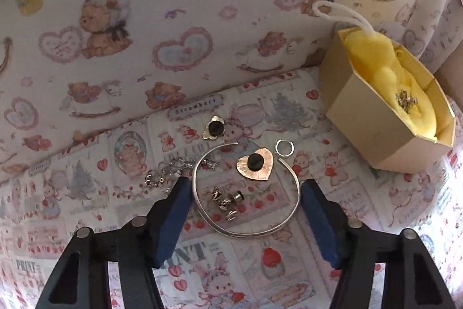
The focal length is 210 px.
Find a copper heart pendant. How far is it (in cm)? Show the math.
Pixel: (255, 166)
Opposite edges: (237, 162), (273, 164)
Span in the image = sqrt((273 - 237)**2 + (164 - 162)**2) = 36 px
Actual span ~ 2.4 cm
Depth = focal length * actual span / span in the image = 210 * 2.4 / 36 = 14.0 cm
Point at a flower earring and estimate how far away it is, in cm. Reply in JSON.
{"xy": [214, 128], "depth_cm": 14.2}
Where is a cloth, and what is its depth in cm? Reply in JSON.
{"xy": [280, 273], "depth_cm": 10.0}
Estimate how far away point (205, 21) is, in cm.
10.0
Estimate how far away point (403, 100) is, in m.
0.131
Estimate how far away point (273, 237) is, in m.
0.111
